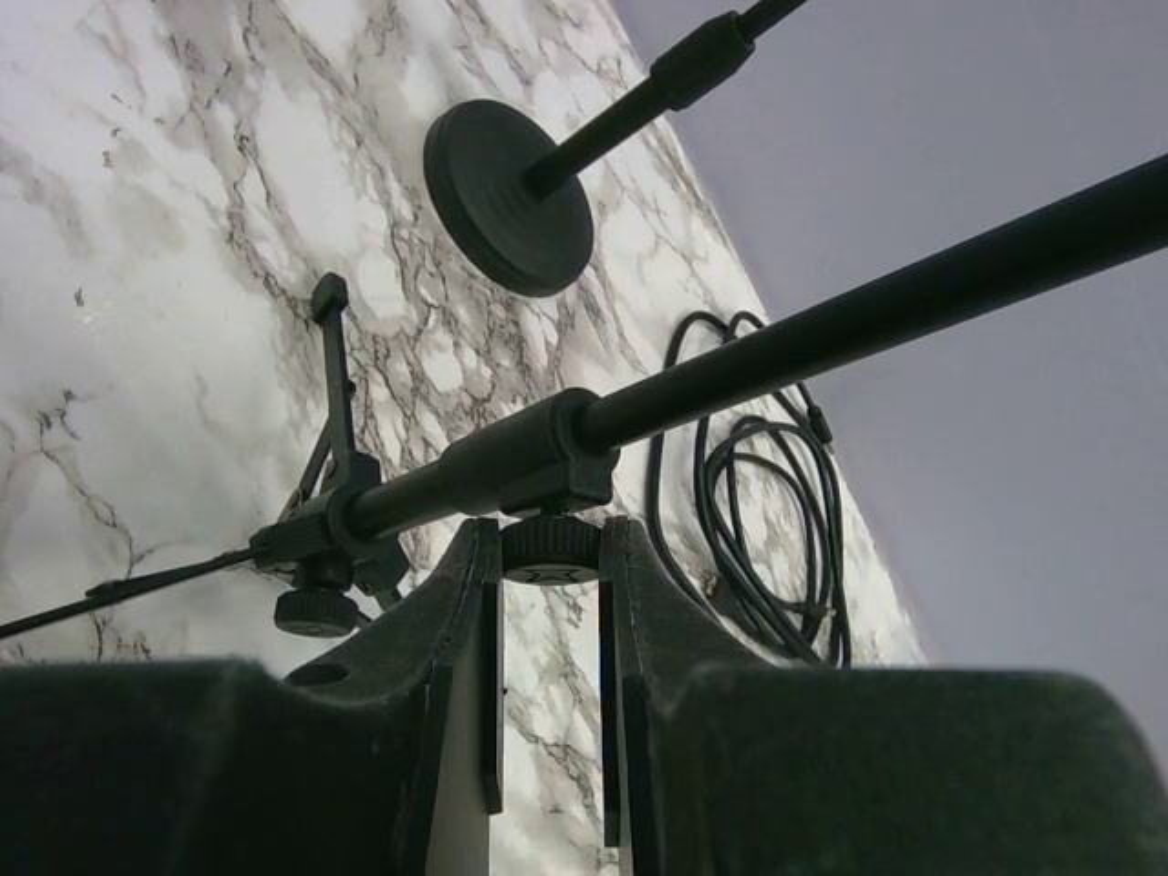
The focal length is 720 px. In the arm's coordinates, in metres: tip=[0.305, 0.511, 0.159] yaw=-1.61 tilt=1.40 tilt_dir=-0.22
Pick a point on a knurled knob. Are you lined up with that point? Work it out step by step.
Knurled knob: at (552, 550)
Spot straight below the gripper: (267, 632)
Gap right in the picture: about -0.013 m (as if seen from straight overhead; perspective puts the point's pixel right of the landing spot)
Gap up in the picture: about -0.008 m (as if seen from straight overhead; perspective puts the point's pixel above the landing spot)
Picture right, in the arm's axes = (cos(yaw), sin(yaw)) = (cos(-1.61), sin(-1.61)) = (-0.039, -0.999)
Picture up, in the arm's axes = (-sin(yaw), cos(yaw)) = (0.999, -0.039)
Move = gap right * picture right + gap up * picture up = -0.013 * (-0.039, -0.999) + (-0.008) * (0.999, -0.039) = (-0.007, 0.013) m
Goal = tip + move = (0.305, 0.511) + (-0.007, 0.013) = (0.298, 0.524) m
Distance to move = sqrt((-0.007)^2 + 0.013^2) = 0.015 m
Lined up (within 0.02 m)? 0.015 < 0.02, so yes
